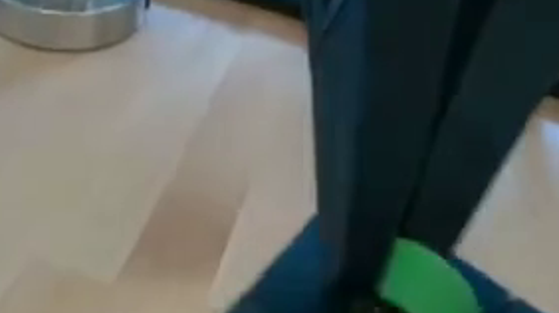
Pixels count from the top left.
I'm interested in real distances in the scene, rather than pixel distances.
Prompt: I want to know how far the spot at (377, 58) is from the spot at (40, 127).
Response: The distance is about 37.1 centimeters.

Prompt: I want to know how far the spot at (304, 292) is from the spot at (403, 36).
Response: The distance is about 3.2 centimeters.

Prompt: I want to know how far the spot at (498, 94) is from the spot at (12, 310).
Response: The distance is about 29.7 centimeters.

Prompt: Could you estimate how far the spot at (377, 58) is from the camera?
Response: About 7.4 centimeters from the camera.

